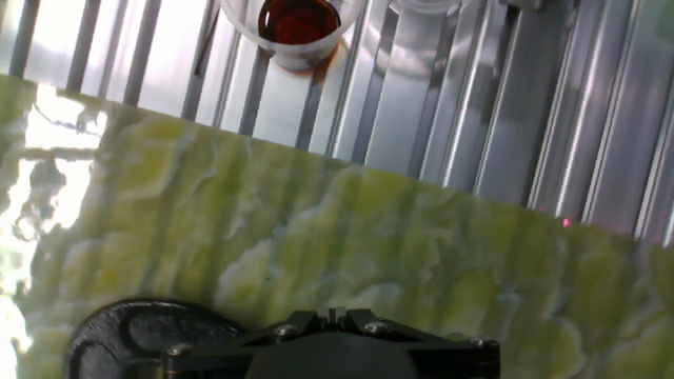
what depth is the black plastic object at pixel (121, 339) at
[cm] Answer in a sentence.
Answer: The distance between the lens and the black plastic object at pixel (121, 339) is 29 centimetres.
